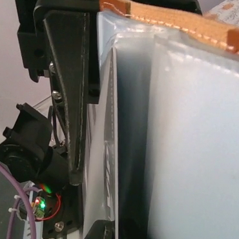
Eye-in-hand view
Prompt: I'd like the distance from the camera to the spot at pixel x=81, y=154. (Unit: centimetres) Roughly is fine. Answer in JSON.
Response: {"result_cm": 11}

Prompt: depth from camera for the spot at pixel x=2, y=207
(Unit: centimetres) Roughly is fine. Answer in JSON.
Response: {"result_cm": 52}

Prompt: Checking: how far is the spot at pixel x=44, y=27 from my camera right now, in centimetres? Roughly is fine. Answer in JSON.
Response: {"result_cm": 13}

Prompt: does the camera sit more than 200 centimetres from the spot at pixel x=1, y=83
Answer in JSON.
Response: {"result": false}

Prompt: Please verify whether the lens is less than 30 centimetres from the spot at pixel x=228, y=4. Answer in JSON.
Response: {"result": false}

